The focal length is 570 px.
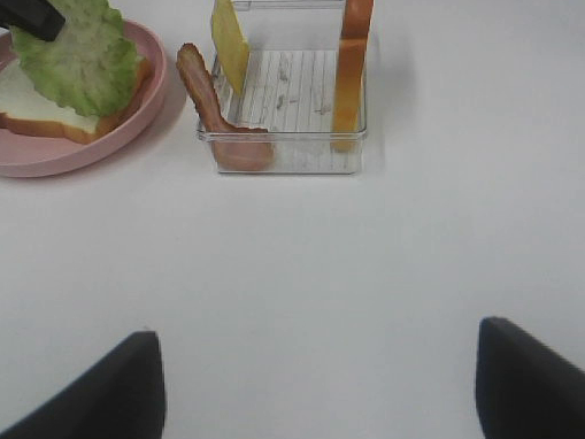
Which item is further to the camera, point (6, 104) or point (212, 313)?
point (6, 104)

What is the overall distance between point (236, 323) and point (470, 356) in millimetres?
153

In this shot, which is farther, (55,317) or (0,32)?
(0,32)

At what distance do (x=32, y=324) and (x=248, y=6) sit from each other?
341 millimetres

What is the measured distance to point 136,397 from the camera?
103 mm

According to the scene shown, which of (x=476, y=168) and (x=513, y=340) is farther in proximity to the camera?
(x=476, y=168)

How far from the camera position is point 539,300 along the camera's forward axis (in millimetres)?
382

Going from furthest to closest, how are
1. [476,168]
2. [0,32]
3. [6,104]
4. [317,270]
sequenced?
[0,32] → [6,104] → [476,168] → [317,270]

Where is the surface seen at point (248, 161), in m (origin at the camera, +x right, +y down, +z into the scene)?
(-0.035, -0.047, 0.462)

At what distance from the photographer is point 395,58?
0.559 meters

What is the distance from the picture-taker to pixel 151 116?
0.502m

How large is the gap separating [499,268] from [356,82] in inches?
6.65

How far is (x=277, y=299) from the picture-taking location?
0.396 metres

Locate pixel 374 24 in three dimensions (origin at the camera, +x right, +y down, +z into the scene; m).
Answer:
(0.085, -0.203, 0.598)

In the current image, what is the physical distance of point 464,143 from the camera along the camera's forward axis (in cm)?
48.1

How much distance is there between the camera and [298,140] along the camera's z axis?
0.440 metres

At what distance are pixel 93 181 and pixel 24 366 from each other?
0.162 metres

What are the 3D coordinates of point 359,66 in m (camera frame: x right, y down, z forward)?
(0.048, -0.111, 0.415)

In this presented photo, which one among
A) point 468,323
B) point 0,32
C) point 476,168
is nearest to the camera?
point 468,323

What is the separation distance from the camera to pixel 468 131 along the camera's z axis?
1.605ft

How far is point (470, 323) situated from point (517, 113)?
220 mm

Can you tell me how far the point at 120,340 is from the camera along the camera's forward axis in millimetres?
385

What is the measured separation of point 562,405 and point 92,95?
480 millimetres
